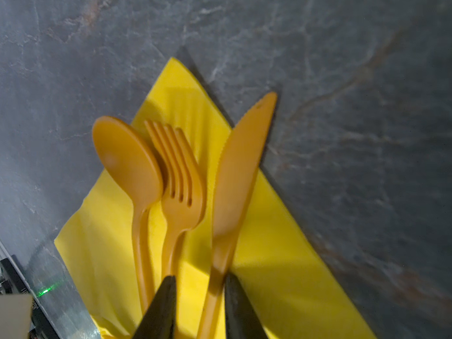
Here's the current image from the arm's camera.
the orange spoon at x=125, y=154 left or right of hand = left
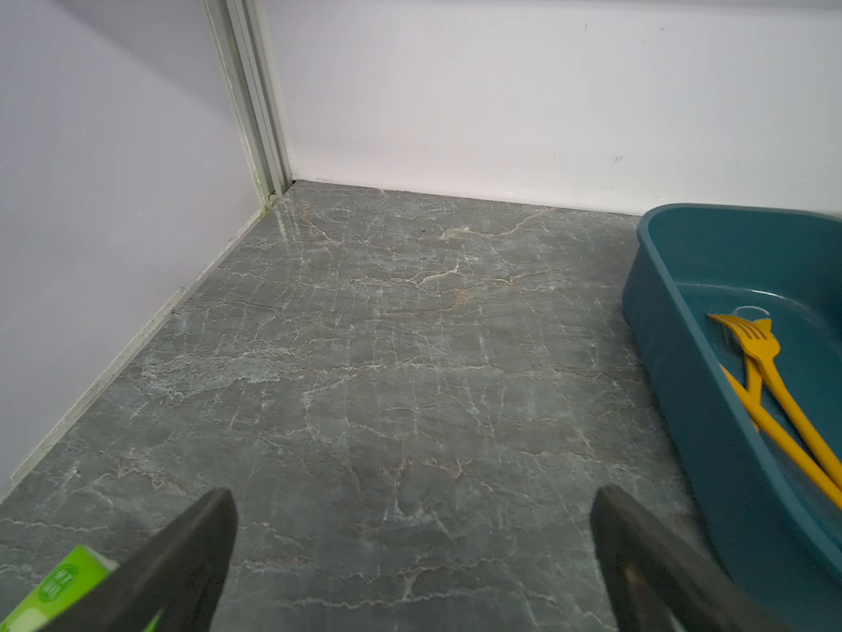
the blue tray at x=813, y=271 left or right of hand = right
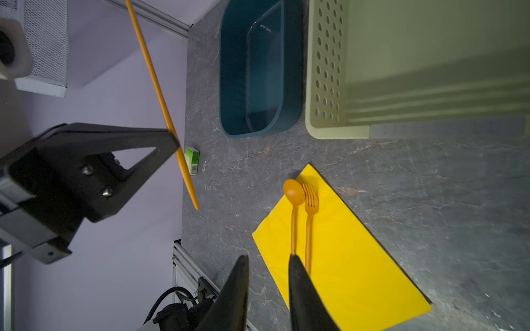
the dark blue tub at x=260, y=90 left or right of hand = left
